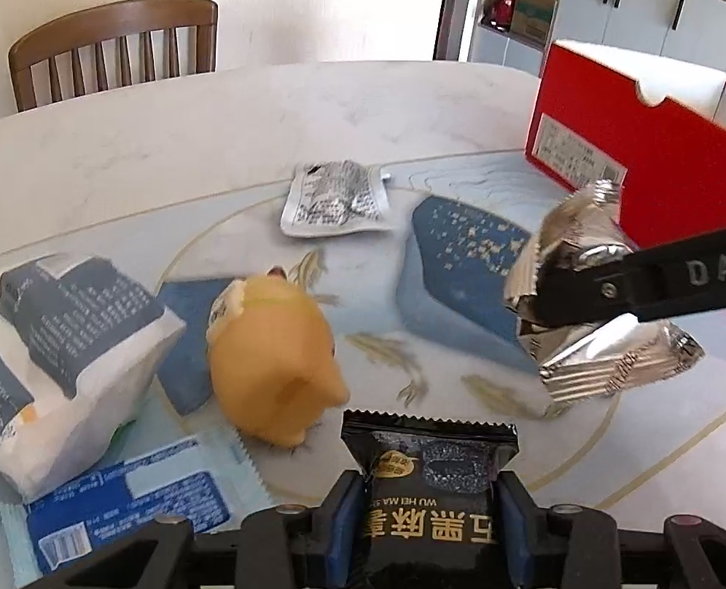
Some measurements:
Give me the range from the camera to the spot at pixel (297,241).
32.0 cm or so.
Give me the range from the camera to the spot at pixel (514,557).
9.6 cm or so.
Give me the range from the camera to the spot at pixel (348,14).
123.3 cm or so.
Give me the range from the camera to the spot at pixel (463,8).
288.7 cm or so.
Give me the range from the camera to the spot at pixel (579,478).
20.1 cm or so.
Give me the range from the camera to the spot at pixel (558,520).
9.4 cm or so.
